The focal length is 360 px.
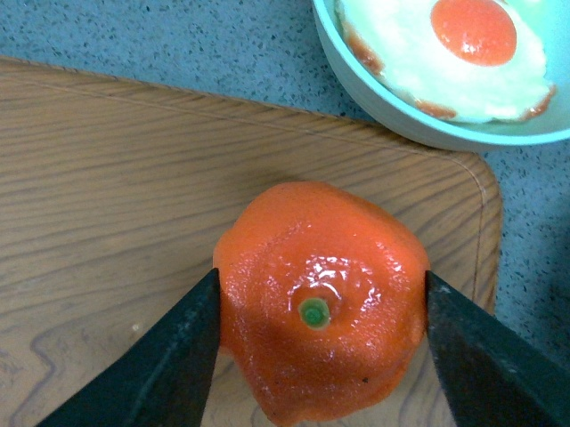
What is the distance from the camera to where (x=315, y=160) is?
157 millimetres

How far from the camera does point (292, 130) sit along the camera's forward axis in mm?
159

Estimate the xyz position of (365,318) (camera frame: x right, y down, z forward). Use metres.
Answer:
(0.021, 0.025, 0.090)

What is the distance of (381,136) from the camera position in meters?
0.16

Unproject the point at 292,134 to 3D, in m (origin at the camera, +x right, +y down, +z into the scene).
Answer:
(0.004, -0.038, 0.159)

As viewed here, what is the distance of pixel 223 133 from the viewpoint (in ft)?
0.52

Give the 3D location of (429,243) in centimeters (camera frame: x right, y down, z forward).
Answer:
(6.3, 1.1, 15.3)

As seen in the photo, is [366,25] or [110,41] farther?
[110,41]

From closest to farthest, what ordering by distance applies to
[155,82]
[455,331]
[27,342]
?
1. [455,331]
2. [27,342]
3. [155,82]

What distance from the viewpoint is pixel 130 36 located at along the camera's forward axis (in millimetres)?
173

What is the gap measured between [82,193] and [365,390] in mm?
134

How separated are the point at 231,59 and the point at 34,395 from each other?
167 millimetres

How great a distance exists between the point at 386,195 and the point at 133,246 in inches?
4.35

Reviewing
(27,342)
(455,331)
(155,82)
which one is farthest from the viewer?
(155,82)

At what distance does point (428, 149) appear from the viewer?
0.16m

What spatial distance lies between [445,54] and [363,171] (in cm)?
5.9

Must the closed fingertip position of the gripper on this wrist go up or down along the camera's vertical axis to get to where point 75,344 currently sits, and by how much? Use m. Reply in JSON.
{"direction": "down", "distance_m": 0.032}

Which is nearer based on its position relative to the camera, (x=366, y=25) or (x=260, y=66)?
(x=366, y=25)

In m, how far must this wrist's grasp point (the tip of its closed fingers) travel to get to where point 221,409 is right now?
0.08

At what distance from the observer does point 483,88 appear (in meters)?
0.15

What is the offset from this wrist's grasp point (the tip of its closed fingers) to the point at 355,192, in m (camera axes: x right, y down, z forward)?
(0.021, -0.030, 0.054)

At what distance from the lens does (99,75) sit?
0.532 ft

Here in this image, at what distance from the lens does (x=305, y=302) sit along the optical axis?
0.09 meters

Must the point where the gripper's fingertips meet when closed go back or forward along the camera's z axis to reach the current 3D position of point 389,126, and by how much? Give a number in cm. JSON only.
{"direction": "forward", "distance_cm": 4.2}

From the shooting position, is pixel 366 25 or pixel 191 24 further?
pixel 191 24

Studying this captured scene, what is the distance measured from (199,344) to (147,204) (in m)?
0.09
